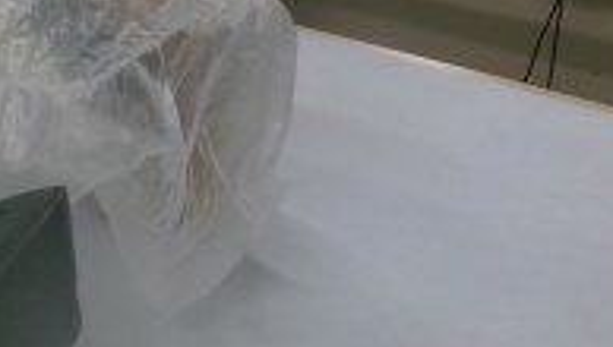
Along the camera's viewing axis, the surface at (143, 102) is 16cm out.
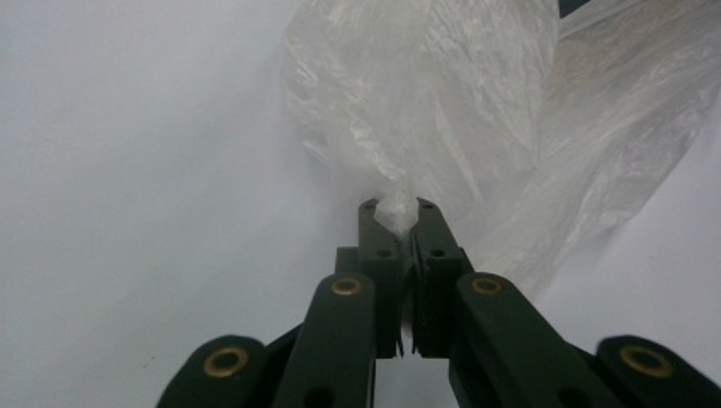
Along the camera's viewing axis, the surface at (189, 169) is 15cm out.
